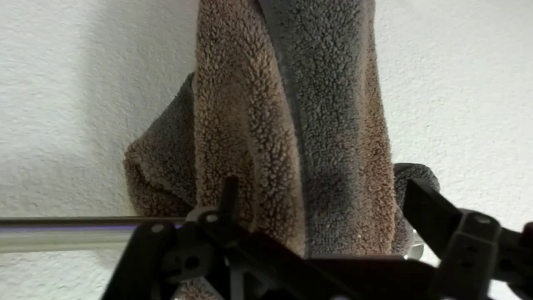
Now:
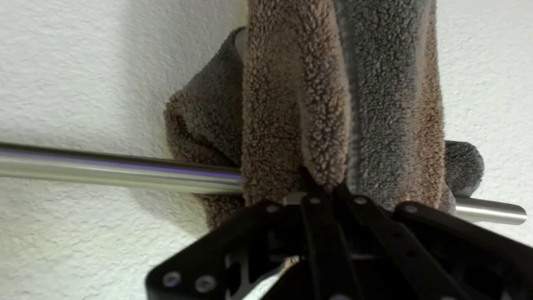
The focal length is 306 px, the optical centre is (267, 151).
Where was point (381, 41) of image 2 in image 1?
[319, 87]
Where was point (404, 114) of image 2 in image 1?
[347, 154]
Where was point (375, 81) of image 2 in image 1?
[317, 124]
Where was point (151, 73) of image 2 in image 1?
[110, 121]
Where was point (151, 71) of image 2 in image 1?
[110, 119]
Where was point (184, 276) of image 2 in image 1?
on the gripper
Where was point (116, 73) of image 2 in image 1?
[74, 125]
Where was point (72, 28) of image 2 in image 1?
[24, 83]
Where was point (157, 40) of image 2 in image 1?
[115, 87]
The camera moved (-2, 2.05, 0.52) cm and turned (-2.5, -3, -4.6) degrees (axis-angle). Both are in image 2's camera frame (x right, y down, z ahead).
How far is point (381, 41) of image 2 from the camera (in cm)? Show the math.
Same point in image 1: (319, 87)
Lens distortion: small
With the camera's turn undone = (319, 87) rotated by (2.5, 3, 4.6) degrees = (342, 77)
Parallax in x = 342 - 381 = -39 px
Pixels from centre = 342 - 267 = 75 px
Depth = (focal length * move right - pixels from centre * move ahead) / parallax = (306 * (-2) - 75 * 0.52) / (-39) = (-612 - 39) / (-39) = -651 / (-39) = 16.7 cm
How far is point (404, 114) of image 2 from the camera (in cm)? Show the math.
Same point in image 1: (347, 154)
Lens distortion: small
With the camera's turn undone = (347, 154) rotated by (2.5, 3, 4.6) degrees = (364, 148)
Parallax in x = 364 - 404 = -40 px
Pixels from centre = 364 - 267 = 97 px
Depth = (focal length * move right - pixels from centre * move ahead) / parallax = (306 * (-2) - 97 * 0.52) / (-40) = (-612 - 50.44) / (-40) = -662.44 / (-40) = 16.6 cm
